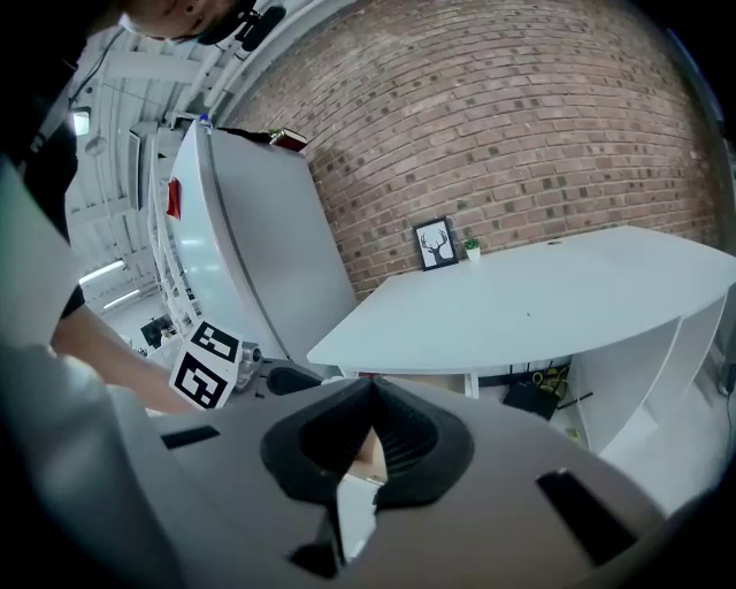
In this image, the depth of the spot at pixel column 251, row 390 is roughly 165 mm.
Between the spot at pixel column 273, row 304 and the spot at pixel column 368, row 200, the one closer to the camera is the spot at pixel column 273, row 304.
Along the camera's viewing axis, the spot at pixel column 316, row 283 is 690 mm out.
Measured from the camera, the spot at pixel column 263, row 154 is 506 mm away.
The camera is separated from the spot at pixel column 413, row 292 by 543 mm.
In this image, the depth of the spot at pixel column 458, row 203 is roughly 624 mm.
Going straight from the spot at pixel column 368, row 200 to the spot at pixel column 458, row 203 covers 401 mm.
